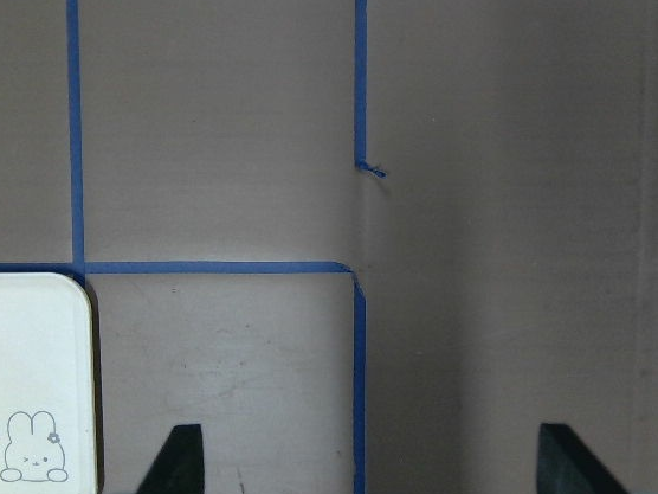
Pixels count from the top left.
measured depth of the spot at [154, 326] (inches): 18.6
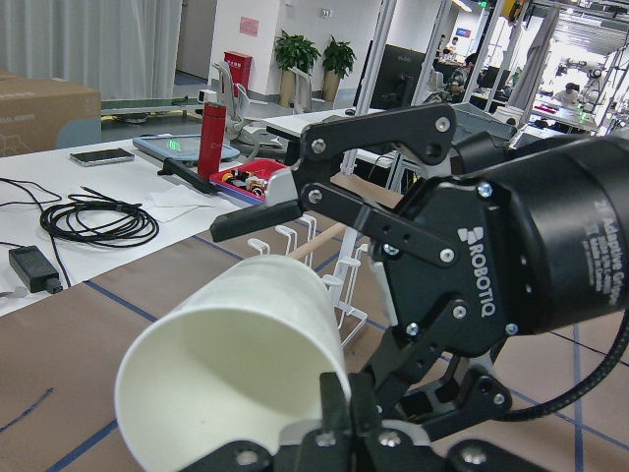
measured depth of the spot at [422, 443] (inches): 4.6
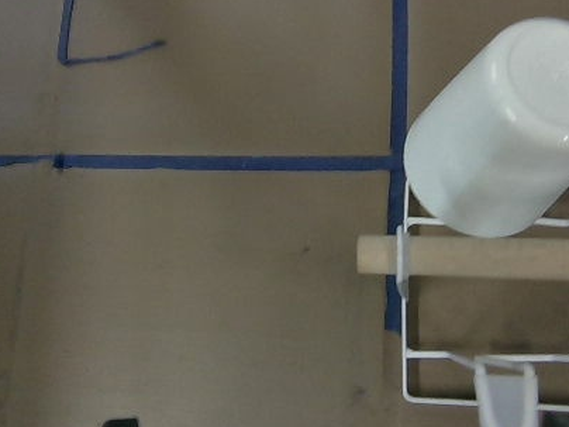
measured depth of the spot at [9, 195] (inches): 18.2
